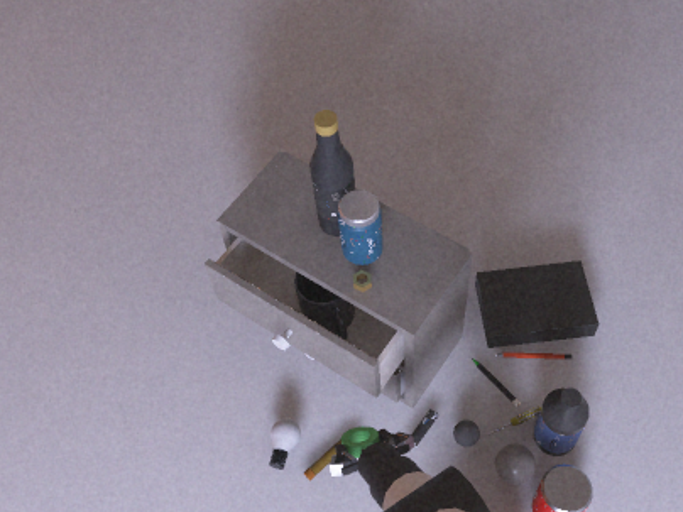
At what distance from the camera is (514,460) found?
1.268m

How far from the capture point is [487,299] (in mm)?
1434

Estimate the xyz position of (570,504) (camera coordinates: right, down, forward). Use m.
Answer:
(0.327, 0.354, 1.181)

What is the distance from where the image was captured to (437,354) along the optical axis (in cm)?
134.2

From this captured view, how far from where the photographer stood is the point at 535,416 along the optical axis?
4.457ft

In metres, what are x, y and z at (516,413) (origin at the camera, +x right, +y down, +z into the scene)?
(0.289, 0.260, 1.372)

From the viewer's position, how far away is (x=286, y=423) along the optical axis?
4.400 feet

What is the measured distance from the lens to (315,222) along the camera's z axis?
1.264 meters

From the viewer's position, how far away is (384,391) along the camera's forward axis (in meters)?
1.370

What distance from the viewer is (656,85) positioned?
67.81 inches

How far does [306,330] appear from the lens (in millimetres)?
1204

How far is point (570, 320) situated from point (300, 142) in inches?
25.81

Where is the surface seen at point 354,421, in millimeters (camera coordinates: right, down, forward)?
(21, 275, 1384)
